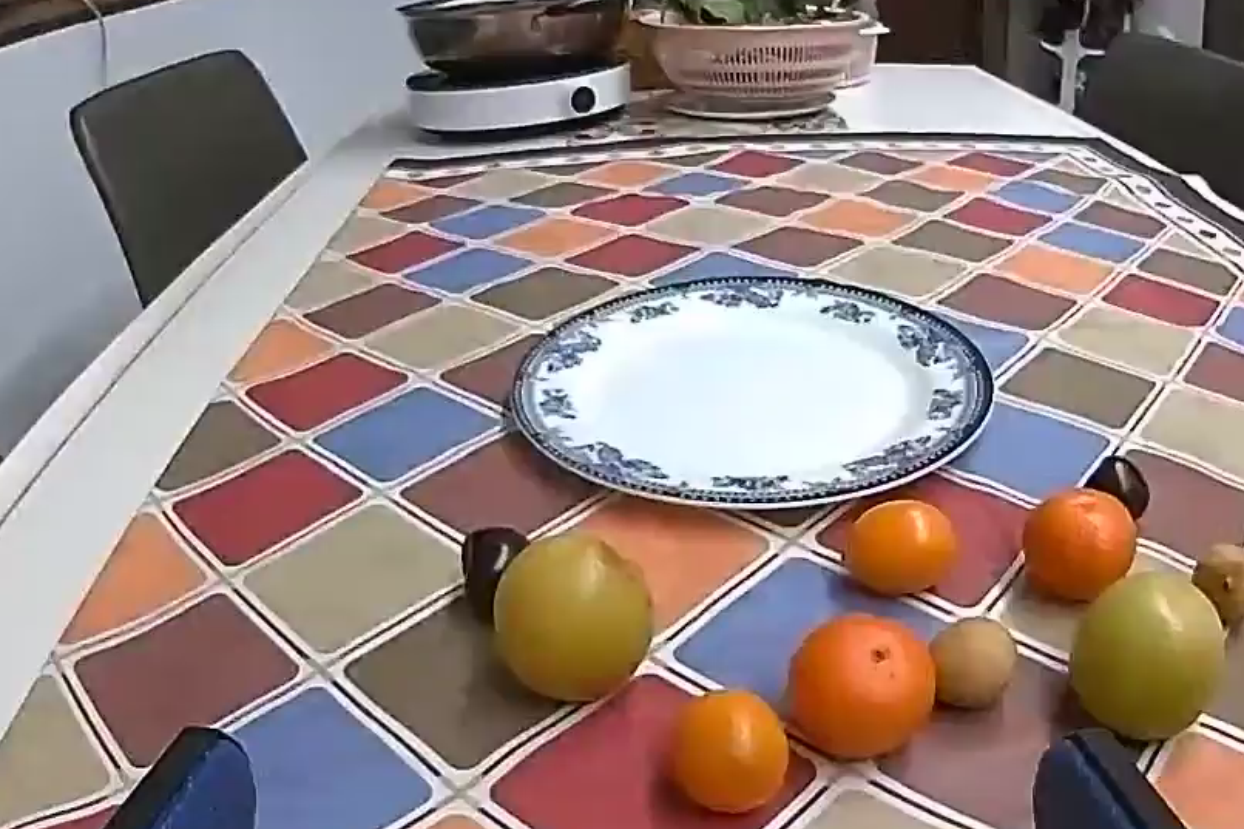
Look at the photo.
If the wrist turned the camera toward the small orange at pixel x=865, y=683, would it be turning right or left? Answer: right
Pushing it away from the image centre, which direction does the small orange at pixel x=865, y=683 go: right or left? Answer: right
